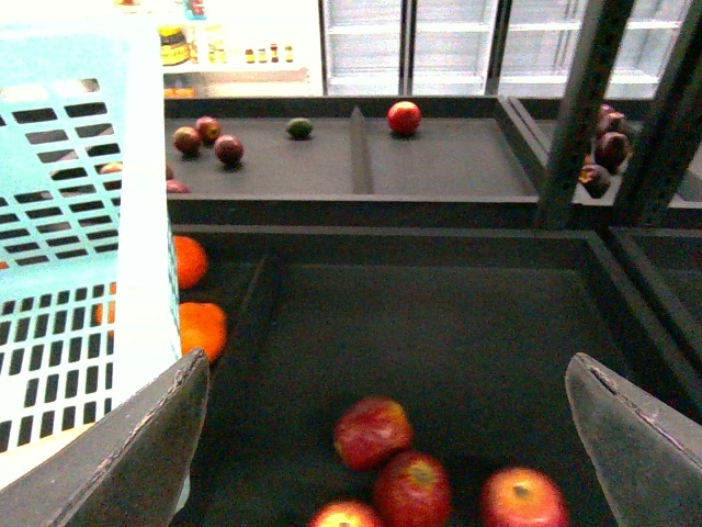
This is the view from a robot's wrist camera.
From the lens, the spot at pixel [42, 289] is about 38.3 cm away.
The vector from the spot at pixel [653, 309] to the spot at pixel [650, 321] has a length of 4.2 cm.
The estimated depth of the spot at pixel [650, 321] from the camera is 62.0 cm.
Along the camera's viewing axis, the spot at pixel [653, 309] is 65.1 cm out.
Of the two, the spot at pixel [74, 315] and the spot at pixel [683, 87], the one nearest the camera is the spot at pixel [74, 315].
